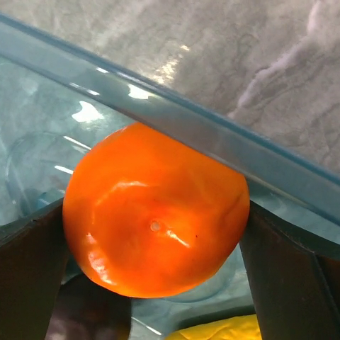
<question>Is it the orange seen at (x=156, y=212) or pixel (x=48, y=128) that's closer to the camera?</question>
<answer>Looks like the orange seen at (x=156, y=212).</answer>
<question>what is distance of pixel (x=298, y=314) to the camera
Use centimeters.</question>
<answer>Around 7.9 cm.</answer>
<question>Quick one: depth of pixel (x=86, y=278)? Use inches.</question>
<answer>The depth is 7.9 in.</answer>
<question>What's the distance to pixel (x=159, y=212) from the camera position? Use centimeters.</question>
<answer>Somewhere near 10.4 cm.</answer>
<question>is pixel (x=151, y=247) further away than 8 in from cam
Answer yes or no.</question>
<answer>No</answer>
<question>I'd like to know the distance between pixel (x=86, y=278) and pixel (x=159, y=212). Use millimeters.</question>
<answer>About 128 mm.</answer>
